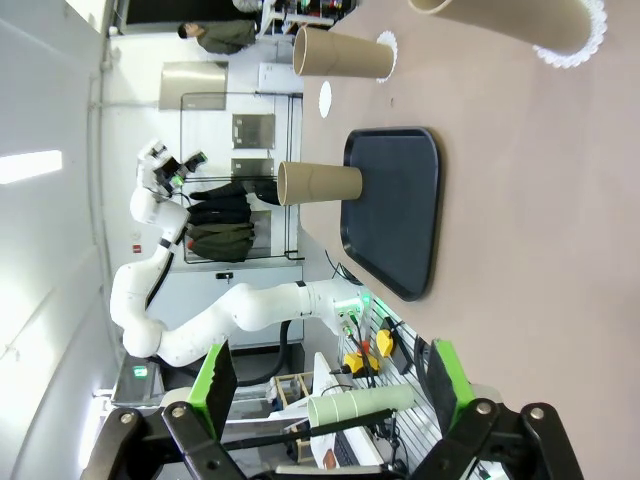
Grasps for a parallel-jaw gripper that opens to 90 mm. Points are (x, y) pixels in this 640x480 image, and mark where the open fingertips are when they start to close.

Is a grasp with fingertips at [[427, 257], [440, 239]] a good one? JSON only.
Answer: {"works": false, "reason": "slips"}

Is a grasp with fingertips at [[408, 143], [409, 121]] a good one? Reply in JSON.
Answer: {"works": true}

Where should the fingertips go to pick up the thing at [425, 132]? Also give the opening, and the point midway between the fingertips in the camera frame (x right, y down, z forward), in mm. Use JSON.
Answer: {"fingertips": [[427, 205], [447, 231]], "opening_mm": 59, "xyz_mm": [157, -49, 478]}

